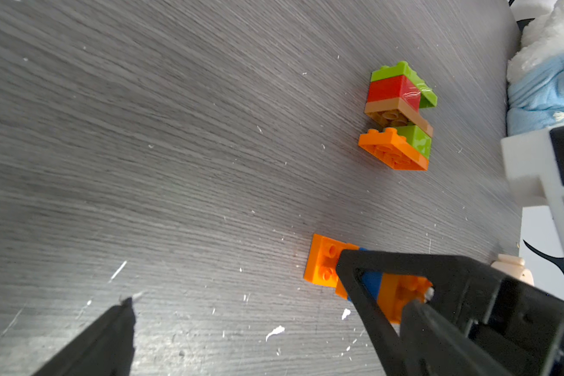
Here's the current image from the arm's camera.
[INFO] fingertip-to-block at pixel (389, 145) lateral offset: right: 10.2 centimeters
[INFO] the lego at pixel (391, 111) vertical misalignment, end effector frame: up: 1.2 centimeters
[INFO] the lego at pixel (391, 111) side relative to gripper (left/right): right
[INFO] camera-to-block at pixel (389, 145) distance: 23.4 centimeters
[INFO] fingertip plane to the lego at pixel (391, 111): 17.2 centimeters
